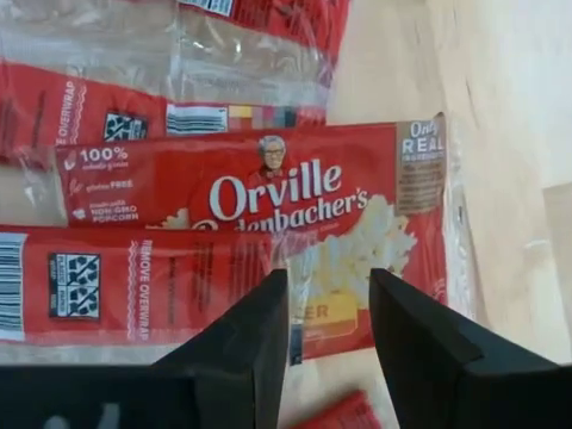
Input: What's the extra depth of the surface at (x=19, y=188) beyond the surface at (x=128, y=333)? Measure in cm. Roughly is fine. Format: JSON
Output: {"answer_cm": 2}
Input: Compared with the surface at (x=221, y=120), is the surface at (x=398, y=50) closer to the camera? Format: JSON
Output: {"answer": false}
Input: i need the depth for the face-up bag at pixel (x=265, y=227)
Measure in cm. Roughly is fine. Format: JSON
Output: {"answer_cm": 15}
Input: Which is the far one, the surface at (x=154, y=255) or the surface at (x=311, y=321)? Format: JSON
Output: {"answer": "surface at (x=311, y=321)"}
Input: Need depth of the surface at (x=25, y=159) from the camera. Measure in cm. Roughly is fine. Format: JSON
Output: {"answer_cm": 15}
